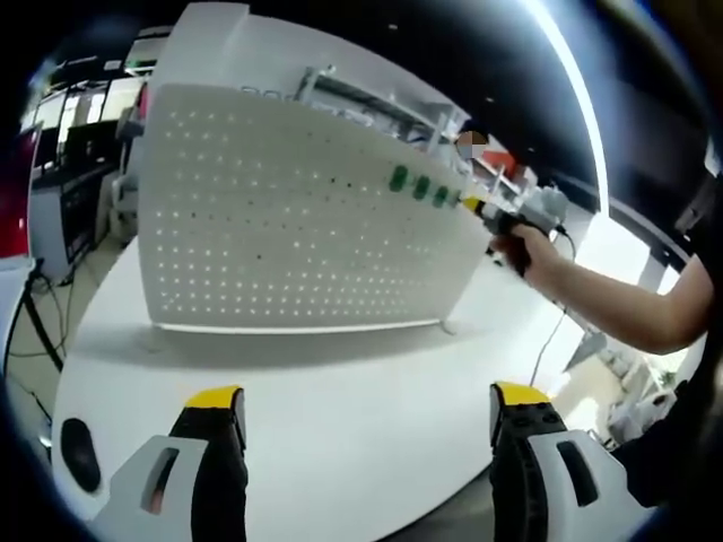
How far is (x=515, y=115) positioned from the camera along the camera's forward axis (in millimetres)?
2354

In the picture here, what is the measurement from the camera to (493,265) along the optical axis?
5.615 feet

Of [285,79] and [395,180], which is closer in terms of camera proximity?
[395,180]

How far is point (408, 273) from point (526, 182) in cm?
501.0

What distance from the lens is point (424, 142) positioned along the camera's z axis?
8.831ft

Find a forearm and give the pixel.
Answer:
[633, 305]

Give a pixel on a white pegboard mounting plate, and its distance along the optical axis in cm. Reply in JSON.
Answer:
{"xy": [294, 215], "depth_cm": 31.6}

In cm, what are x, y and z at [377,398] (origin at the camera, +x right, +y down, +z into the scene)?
(2.2, 20.4, 36.7)

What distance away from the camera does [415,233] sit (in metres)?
0.433

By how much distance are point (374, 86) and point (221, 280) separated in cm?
303.7

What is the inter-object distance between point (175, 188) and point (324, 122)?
208mm

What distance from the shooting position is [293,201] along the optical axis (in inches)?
11.97

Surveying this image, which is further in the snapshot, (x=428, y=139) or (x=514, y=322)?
(x=428, y=139)

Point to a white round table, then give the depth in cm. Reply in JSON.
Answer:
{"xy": [340, 385], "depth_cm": 36.7}

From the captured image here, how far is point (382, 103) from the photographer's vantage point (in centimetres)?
205.1

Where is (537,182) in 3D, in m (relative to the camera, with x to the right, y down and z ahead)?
(3.899, -2.129, 4.110)

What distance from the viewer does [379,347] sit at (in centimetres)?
48.6

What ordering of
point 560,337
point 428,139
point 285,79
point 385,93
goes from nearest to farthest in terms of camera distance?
point 560,337 < point 285,79 < point 385,93 < point 428,139

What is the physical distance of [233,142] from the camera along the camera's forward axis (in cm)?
22.4

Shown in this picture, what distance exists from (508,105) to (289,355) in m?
3.705
